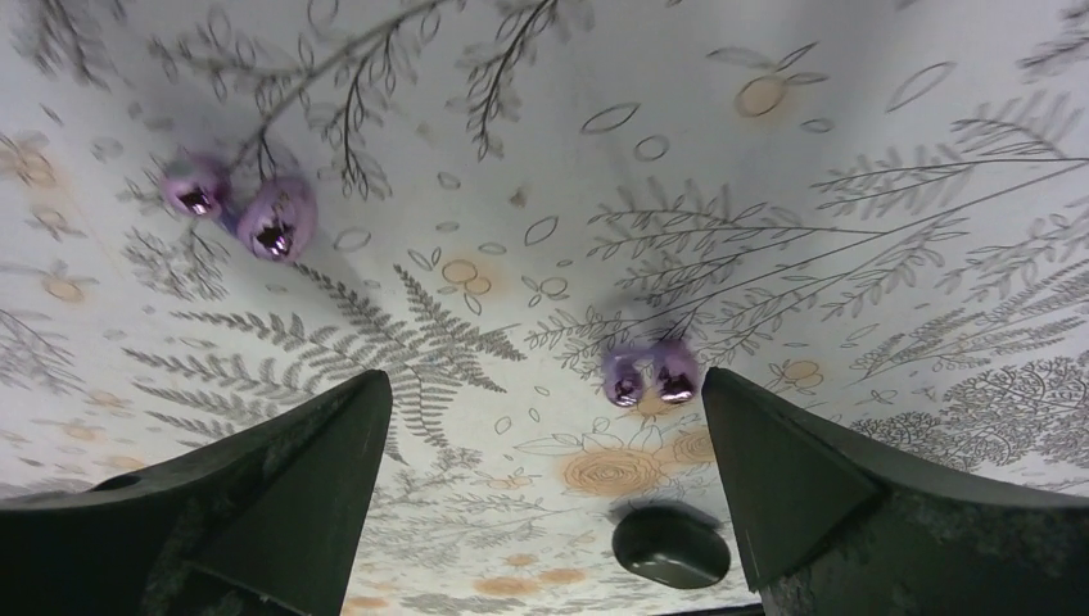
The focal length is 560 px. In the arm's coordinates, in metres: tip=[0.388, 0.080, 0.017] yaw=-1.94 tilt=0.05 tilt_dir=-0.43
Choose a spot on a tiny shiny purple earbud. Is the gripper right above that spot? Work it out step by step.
Tiny shiny purple earbud: at (194, 185)
Spot straight below the gripper: (546, 337)
Offset right in the image ≈ -0.069 m
Offset up in the image ≈ 0.060 m
Image right, in the arm's axes = (cos(yaw), sin(yaw)) = (cos(-1.94), sin(-1.94)) = (-0.361, -0.933)
Image up, in the arm's axes = (-sin(yaw), cos(yaw)) = (0.933, -0.361)
Move = offset right * image right + offset up * image up = -0.069 * (-0.361, -0.933) + 0.060 * (0.933, -0.361) = (0.081, 0.043) m
Target = tip + move = (0.388, 0.080) + (0.081, 0.043) = (0.469, 0.123) m
Length of the move = sqrt(0.081^2 + 0.043^2) = 0.092 m
Lined up (within 0.02 m)? 0.092 >= 0.02, so no
